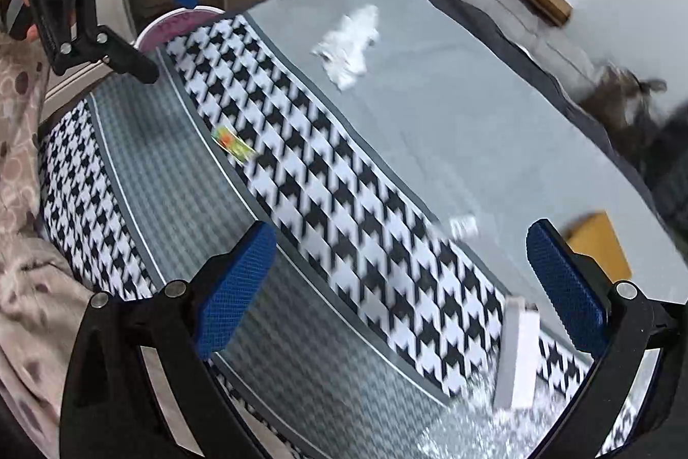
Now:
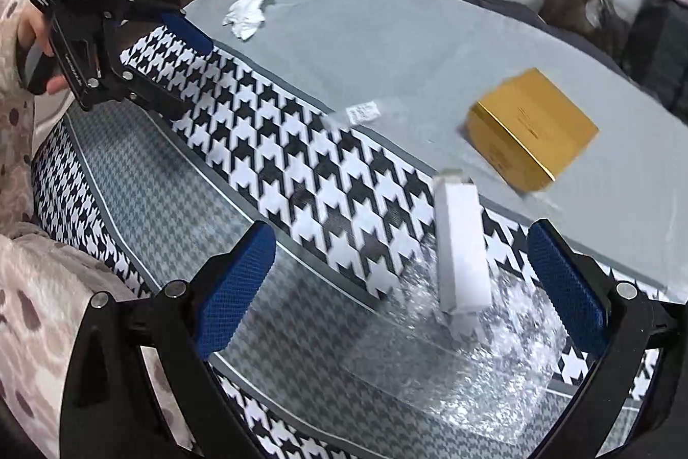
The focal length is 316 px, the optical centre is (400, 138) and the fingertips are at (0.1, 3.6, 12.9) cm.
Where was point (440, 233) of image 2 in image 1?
[506, 349]
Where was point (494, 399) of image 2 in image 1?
out of view
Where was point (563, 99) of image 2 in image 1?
[618, 246]
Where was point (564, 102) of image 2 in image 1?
[617, 249]
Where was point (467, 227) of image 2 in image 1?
[526, 349]
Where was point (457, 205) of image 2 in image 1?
[525, 331]
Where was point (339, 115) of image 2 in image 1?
[443, 226]
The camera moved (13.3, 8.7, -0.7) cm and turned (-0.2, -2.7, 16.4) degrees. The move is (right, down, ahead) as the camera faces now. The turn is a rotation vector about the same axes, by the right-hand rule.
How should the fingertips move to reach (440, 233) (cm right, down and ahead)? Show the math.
Match in image 1: (506, 349)
Lens distortion: too large to triangulate
Estimated depth ≈ 24.2 cm
Right of the camera ≈ 3.2 cm
Down from the camera ≈ 7.5 cm
From the fingertips = (right, down, depth) - fingertips = (3.2, 7.5, 24.2) - (0.1, 3.6, 12.9) = (3.1, 3.9, 11.3) cm
Between the fingers? no
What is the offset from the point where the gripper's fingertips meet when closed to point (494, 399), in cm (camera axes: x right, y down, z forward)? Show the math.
Match in image 1: out of view, so can't triangulate
Estimated depth ≈ 16.7 cm
Right of the camera ≈ 7.0 cm
Down from the camera ≈ 19.5 cm
From the fingertips = (right, down, depth) - fingertips = (7.0, 19.5, 16.7) - (0.1, 3.6, 12.9) = (6.9, 15.9, 3.8) cm
Between the fingers? no
